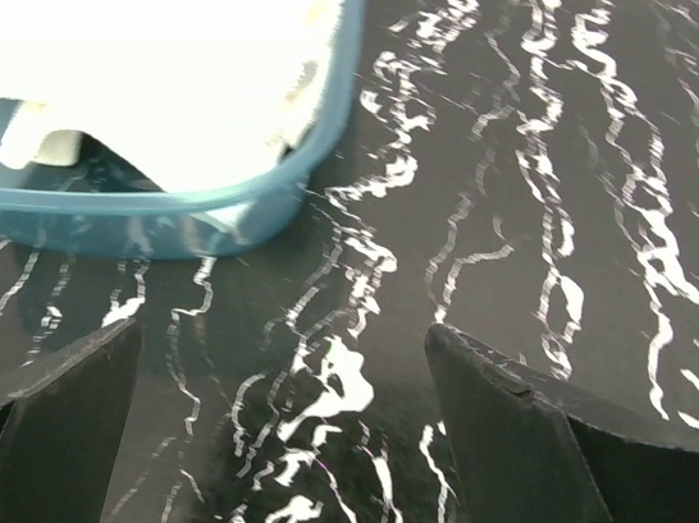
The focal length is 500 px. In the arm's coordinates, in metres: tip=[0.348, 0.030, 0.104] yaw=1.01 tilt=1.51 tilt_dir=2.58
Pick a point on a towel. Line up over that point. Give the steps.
Towel: at (191, 68)
Spot straight below the gripper: (299, 446)
Error right in the image: about -0.049 m
Error up in the image: about 0.159 m
Image right, in the arm's axes = (cos(yaw), sin(yaw)) = (cos(1.01), sin(1.01)) = (0.532, 0.847)
Image up, in the arm's axes = (-sin(yaw), cos(yaw)) = (-0.847, 0.532)
Move = error right * image right + error up * image up = -0.049 * (0.532, 0.847) + 0.159 * (-0.847, 0.532) = (-0.161, 0.043) m
New position = tip + move = (0.348, 0.030) + (-0.161, 0.043) = (0.187, 0.073) m
Distance to move = sqrt((-0.161)^2 + 0.043^2) = 0.167 m
Lined up to begin with (within 0.02 m)? 0.167 >= 0.02, so no
